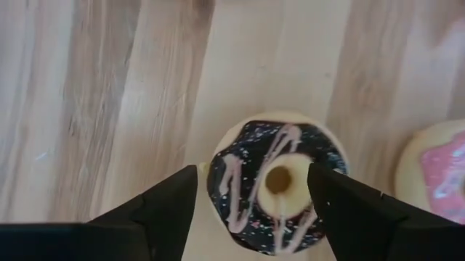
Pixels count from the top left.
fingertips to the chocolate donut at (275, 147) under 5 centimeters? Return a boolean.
true

